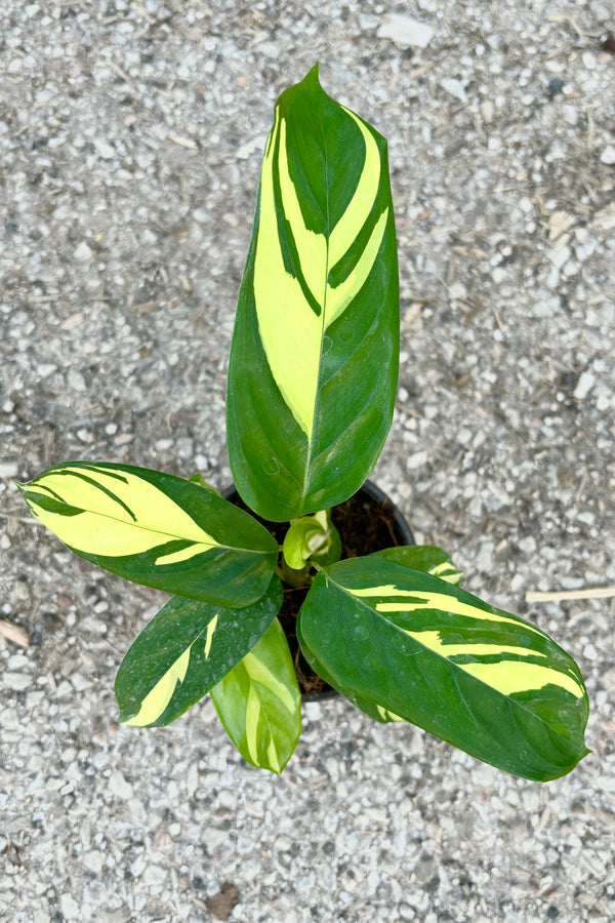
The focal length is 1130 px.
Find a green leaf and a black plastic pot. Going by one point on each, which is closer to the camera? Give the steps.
Green leaf: at (316, 314), depth ≈ 44.7 cm
Black plastic pot: at (388, 540), depth ≈ 61.6 cm
Depths: 44.7 < 61.6
Closer: green leaf
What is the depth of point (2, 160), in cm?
77.1
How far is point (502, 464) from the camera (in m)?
0.74
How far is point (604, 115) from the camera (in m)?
0.79
